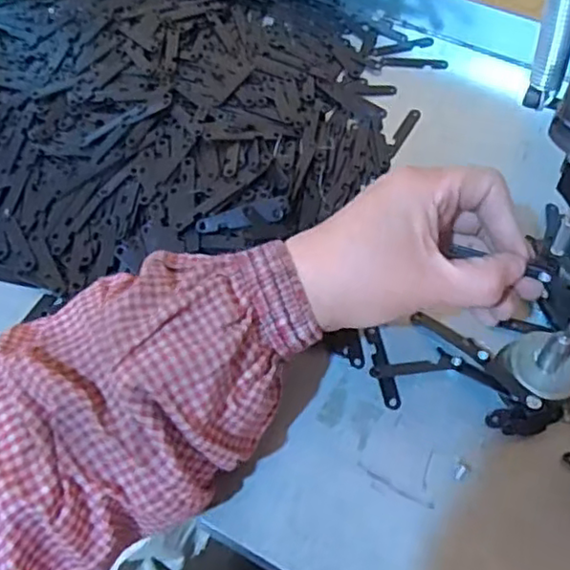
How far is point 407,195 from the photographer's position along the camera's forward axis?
29.8 centimetres

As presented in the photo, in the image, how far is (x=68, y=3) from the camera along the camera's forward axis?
1.744ft

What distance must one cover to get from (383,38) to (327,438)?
32.8 centimetres

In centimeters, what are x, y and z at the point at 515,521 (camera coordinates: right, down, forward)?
(11.4, 11.5, 32.4)

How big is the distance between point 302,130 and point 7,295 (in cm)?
21.5

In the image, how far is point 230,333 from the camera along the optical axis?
0.934ft

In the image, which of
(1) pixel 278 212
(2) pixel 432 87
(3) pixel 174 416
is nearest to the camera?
(3) pixel 174 416

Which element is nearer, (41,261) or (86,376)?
(86,376)

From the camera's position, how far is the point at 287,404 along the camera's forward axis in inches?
14.00

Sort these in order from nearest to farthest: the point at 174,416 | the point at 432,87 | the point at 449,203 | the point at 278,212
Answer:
the point at 174,416 < the point at 449,203 < the point at 278,212 < the point at 432,87

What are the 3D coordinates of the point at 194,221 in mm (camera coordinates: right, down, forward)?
(-54, -39, 399)

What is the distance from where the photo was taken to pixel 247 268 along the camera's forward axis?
0.308m

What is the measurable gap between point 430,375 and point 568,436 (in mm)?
77

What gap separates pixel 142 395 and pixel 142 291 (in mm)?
47

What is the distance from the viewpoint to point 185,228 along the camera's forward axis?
0.397 metres

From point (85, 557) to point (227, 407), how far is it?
0.089 metres

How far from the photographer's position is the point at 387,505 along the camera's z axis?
1.081 feet

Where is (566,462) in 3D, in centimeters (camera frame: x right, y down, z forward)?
(14.6, 9.1, 33.8)

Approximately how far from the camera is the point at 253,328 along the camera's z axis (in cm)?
29.7

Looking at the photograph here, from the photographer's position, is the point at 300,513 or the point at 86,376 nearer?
the point at 86,376

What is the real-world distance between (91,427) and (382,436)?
0.148 m

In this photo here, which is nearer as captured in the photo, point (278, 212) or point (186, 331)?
point (186, 331)

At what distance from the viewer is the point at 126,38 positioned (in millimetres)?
498
